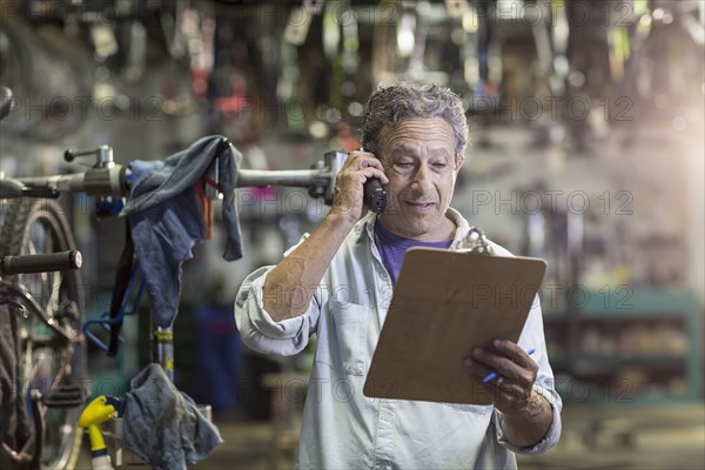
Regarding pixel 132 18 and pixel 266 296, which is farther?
pixel 132 18

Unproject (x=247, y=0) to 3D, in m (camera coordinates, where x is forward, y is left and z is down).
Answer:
(7.51, 0.71, -1.59)

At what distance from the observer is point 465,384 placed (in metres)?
2.26

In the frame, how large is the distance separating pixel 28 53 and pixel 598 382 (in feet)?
15.8

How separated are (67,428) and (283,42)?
4610mm

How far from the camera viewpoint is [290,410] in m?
8.04

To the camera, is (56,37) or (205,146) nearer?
(205,146)

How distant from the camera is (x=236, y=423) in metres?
9.30

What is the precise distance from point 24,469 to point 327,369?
4.22 ft

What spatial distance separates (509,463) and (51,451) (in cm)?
175

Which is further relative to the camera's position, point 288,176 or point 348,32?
point 348,32

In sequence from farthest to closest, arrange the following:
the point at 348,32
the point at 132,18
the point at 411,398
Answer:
the point at 348,32
the point at 132,18
the point at 411,398

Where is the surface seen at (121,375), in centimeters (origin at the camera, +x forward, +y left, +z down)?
(891, 186, 113)

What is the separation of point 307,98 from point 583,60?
2.19 metres

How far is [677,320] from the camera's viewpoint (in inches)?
410

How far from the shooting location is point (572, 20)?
6.44m

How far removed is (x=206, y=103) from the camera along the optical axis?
726cm

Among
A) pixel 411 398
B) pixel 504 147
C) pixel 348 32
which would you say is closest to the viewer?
pixel 411 398

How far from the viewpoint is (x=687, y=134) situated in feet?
25.6

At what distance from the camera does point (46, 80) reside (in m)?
7.44

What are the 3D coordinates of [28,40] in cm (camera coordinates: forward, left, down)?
(729, 213, -128)

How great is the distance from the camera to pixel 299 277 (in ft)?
7.78

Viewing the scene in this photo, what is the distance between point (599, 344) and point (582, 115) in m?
3.82
